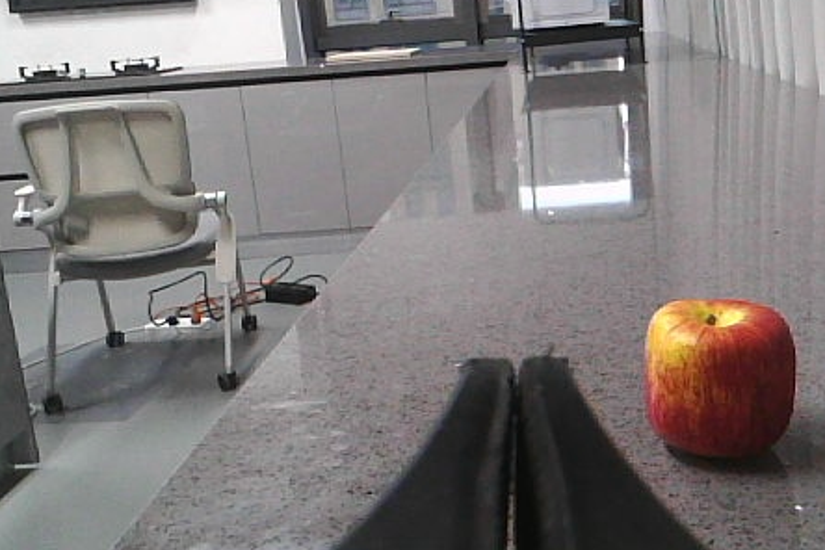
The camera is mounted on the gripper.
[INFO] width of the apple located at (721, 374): 0.06m
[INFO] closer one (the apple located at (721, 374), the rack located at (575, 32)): the apple
